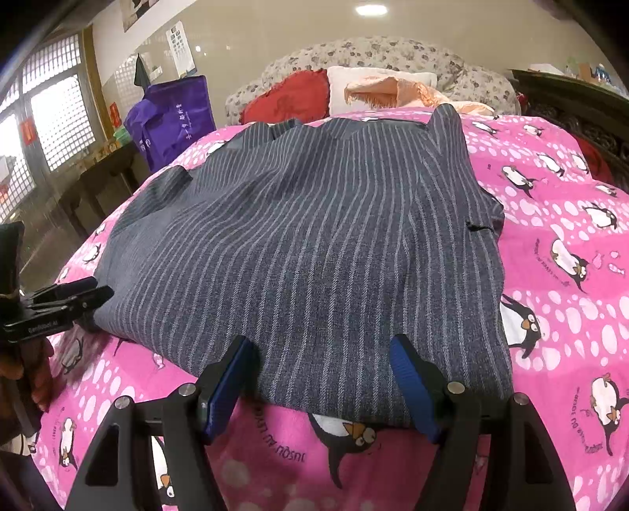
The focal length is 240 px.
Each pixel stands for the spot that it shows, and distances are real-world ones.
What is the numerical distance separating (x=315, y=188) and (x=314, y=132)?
108mm

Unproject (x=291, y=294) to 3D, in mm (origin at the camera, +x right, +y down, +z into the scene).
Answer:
(-12, 8, 119)

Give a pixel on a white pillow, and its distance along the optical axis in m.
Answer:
(337, 95), 0.676 m

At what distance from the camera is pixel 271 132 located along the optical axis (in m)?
0.295

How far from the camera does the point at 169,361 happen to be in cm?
12.9

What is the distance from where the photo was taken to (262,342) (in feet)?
0.375

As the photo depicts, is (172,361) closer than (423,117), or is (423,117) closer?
(172,361)

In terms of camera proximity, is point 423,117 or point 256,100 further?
point 256,100

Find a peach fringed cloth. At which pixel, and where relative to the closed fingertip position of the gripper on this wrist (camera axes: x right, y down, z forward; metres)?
[397, 92], offset (0.233, -0.573, 0.394)

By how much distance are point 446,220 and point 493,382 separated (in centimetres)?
9.8

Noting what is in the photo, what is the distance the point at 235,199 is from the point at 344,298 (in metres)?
0.128

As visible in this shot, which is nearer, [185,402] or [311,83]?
[185,402]

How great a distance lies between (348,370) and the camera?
103 mm

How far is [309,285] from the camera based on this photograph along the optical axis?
4.70 inches

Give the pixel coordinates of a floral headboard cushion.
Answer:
(393, 55)

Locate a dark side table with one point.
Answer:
(102,173)

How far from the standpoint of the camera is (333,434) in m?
0.096

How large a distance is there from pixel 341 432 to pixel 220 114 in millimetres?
1368

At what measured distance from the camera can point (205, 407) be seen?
0.206ft

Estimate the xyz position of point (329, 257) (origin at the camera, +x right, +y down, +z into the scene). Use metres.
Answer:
(0.007, -0.011, 0.126)

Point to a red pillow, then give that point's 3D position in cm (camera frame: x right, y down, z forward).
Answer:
(291, 98), at (-9.5, -67.9, 73.3)

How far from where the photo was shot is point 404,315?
0.112m
